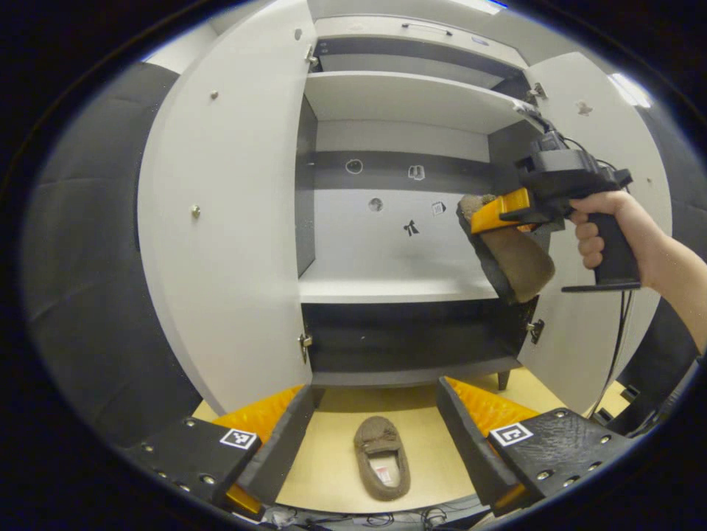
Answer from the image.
z offset the surface at x=396, y=420 from the surface at x=237, y=209 (centimeters) = 20.9
depth of the surface at x=398, y=285 (centimeters) = 38.8
the surface at x=362, y=380 minus the surface at x=275, y=109 depth (centimeters) = 20.2
